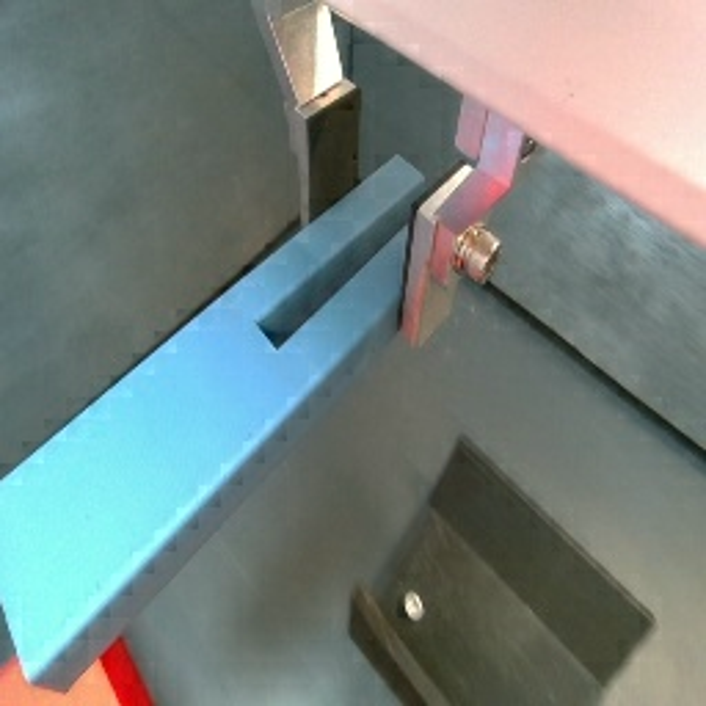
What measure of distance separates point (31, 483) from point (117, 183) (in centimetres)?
25.2

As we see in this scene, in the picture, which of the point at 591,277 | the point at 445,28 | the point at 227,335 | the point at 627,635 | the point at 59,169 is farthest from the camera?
the point at 591,277

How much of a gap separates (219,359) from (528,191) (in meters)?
0.302

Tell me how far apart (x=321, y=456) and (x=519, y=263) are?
194 millimetres

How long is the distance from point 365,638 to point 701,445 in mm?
251

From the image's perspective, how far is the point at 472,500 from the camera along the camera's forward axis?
0.260 meters

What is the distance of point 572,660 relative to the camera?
0.237 m

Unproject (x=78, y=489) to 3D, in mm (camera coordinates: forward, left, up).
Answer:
(97, 61, -23)

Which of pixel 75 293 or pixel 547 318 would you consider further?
pixel 547 318

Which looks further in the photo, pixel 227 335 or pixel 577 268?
pixel 577 268

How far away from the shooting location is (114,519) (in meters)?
0.095

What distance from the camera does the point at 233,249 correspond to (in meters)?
0.354

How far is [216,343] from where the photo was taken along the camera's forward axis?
118 millimetres

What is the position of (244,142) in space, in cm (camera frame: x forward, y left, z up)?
(35.4, 8.3, 13.2)

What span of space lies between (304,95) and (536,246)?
0.265 metres

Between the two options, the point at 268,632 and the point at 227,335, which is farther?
the point at 268,632

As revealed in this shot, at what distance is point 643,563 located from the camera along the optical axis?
0.266 metres

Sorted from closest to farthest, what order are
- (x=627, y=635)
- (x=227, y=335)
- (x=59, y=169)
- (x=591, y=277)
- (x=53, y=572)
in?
(x=53, y=572) → (x=227, y=335) → (x=627, y=635) → (x=59, y=169) → (x=591, y=277)

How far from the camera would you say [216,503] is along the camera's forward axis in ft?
0.336

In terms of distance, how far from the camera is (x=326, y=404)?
0.407 feet

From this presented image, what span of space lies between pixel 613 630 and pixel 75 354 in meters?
0.353

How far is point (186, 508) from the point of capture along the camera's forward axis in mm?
97

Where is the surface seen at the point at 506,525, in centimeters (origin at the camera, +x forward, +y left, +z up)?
(25.2, -9.4, -7.4)
